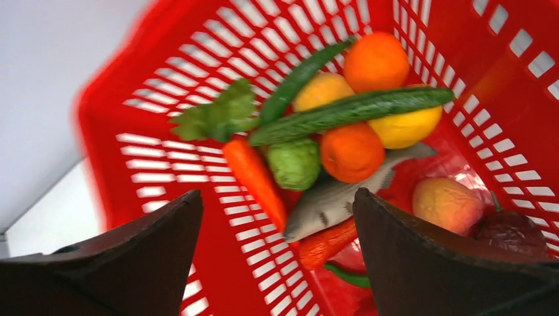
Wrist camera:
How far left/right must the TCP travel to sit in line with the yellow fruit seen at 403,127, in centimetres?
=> Right: 13.4 cm
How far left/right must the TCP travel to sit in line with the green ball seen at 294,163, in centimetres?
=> Right: 2.3 cm
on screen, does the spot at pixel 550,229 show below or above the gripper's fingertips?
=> Below
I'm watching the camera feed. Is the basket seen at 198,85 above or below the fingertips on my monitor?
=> Above
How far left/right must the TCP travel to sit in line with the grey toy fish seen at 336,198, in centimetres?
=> Right: 7.4 cm
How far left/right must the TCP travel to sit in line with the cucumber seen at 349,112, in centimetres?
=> Right: 7.5 cm
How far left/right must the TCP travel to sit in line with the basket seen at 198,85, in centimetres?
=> Left: 8.0 cm
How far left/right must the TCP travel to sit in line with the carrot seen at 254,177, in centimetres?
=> Left: 2.8 cm
